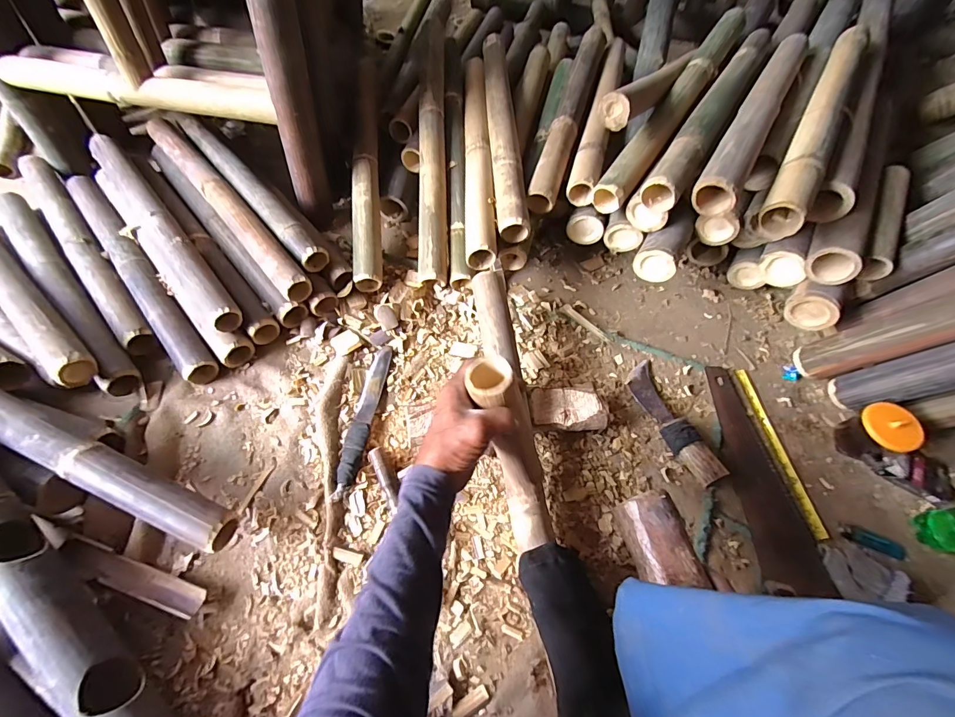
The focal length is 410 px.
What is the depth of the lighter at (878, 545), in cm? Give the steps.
Endpoints: (842, 528), (907, 555)
Actual size ≈ 10.8 cm
Size in the image = √((907 - 842)² + (555 - 528)²) = 70 px
Depth = focal length · actual size / size in the image = 410 · 10.8 / 70 = 63.3 cm
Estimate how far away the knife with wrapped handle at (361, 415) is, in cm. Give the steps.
Endpoints: (385, 346), (337, 501)
Actual size ≈ 27.8 cm
Size in the image = √((385 - 337)² + (501 - 346)²) = 162 px
Depth = focal length · actual size / size in the image = 410 · 27.8 / 162 = 70.4 cm
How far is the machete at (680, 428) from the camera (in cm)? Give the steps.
Endpoints: (633, 369), (715, 483)
Actual size ≈ 24.4 cm
Size in the image = √((715 - 633)² + (483 - 369)²) = 140 px
Depth = focal length · actual size / size in the image = 410 · 24.4 / 140 = 71.5 cm
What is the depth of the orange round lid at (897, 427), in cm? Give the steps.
Endpoints: (867, 405), (919, 449)
Actual size ≈ 10.5 cm
Size in the image = √((919 - 867)² + (449 - 405)²) = 68 px
Depth = focal length · actual size / size in the image = 410 · 10.5 / 68 = 63.3 cm
